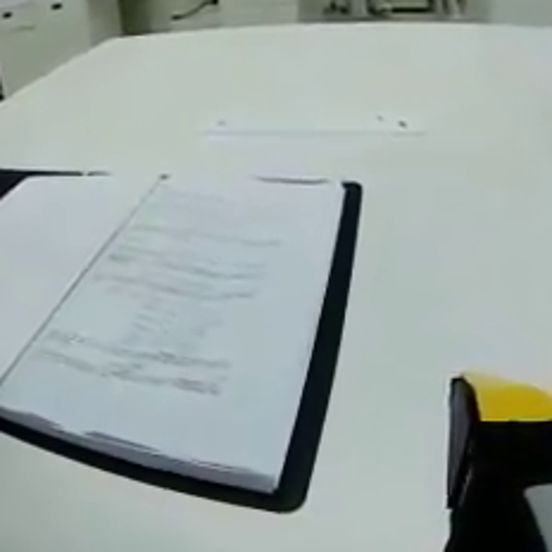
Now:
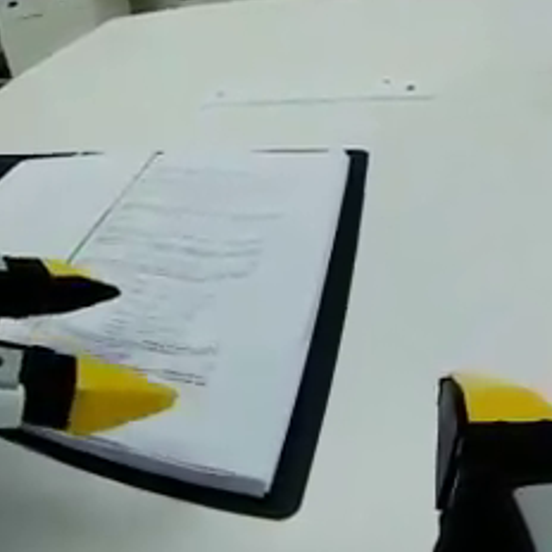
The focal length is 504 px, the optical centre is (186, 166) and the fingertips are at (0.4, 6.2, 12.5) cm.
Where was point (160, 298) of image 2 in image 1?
[172, 314]
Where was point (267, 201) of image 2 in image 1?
[269, 227]
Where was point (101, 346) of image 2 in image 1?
[117, 356]
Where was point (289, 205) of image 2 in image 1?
[289, 232]
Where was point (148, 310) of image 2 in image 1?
[161, 325]
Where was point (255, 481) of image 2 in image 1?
[264, 479]
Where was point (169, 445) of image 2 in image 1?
[180, 444]
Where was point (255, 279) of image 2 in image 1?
[260, 299]
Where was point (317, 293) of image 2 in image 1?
[317, 314]
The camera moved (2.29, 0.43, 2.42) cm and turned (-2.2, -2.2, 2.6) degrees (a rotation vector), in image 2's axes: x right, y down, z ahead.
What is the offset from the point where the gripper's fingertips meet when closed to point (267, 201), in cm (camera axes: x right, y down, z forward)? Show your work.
Match in image 1: (269, 227)
Lens distortion: small
Corrected for the turn = (269, 227) rotated by (2.2, 2.2, -2.6) degrees = (291, 204)
Parallax in x = 291 - 267 = 24 px
Pixels from centre = 291 - 186 = 105 px
Depth = (focal length * move right - pixels from centre * move ahead) / parallax = (504 * 2.29 - 105 * 2.42) / 24 = (1154.16 - 254.1) / 24 = 900.06 / 24 = 37.5 cm
Right of the camera = (x - centre x) * depth / focal length = (267 - 186) * 37.5 / 504 = 6.0 cm
Down from the camera = (y - centre y) * depth / focal length = (201 - 166) * 37.5 / 504 = 2.6 cm
Offset = (right, down, depth) - fingertips = (6.0, 2.6, 37.5) - (0.4, 6.2, 12.5) = (5.6, -3.6, 25.0) cm
Between the fingers? no
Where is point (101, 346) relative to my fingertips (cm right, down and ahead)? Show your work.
Match in image 1: (117, 356)
Lens distortion: large, but it mostly cancels out here
Corrected for the turn = (117, 356) rotated by (2.2, 2.2, -2.6) degrees = (146, 336)
Parallax in x = 146 - 101 = 45 px
Pixels from centre = 146 - 186 = -40 px
Depth = (focal length * move right - pixels from centre * move ahead) / parallax = (504 * 2.29 - (-40) * 2.42) / 45 = (1154.16 - (-96.8)) / 45 = 1250.96 / 45 = 27.8 cm
Right of the camera ~ -5.0 cm
Down from the camera ~ 10.5 cm
Offset = (right, down, depth) - fingertips = (-5.0, 10.5, 27.8) - (0.4, 6.2, 12.5) = (-5.4, 4.3, 15.3) cm
Between the fingers? no
